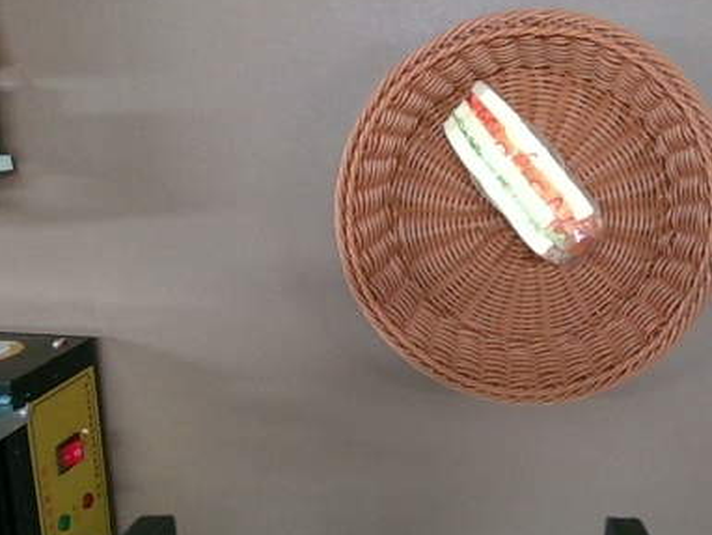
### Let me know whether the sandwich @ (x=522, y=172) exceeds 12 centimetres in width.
No

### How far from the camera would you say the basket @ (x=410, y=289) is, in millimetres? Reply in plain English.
In camera coordinates, the basket @ (x=410, y=289) has a depth of 596 millimetres.

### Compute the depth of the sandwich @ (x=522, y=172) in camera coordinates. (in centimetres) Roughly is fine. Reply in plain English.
The camera sees the sandwich @ (x=522, y=172) at a depth of 49 centimetres.

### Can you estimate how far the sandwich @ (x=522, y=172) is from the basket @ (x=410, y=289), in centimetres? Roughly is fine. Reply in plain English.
The Euclidean distance from the basket @ (x=410, y=289) to the sandwich @ (x=522, y=172) measures 16 centimetres.

